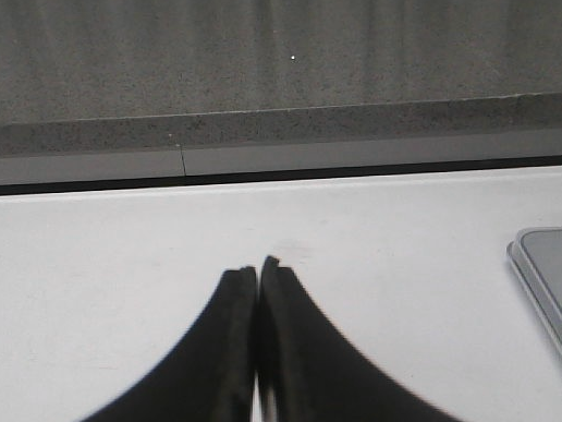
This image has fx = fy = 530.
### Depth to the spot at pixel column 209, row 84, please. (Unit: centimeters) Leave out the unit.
64.1

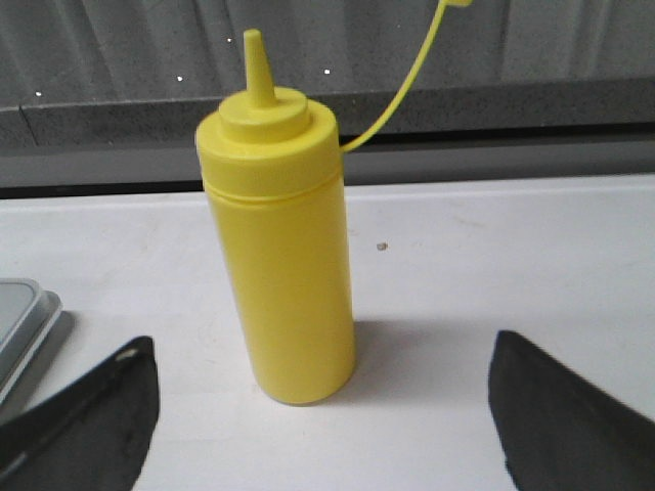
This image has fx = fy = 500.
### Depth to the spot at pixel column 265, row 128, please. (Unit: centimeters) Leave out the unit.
19.3

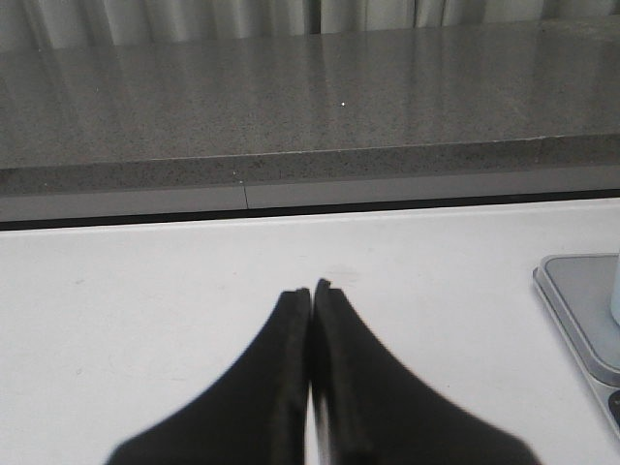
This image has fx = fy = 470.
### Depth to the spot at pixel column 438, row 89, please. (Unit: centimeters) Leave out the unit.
74.2

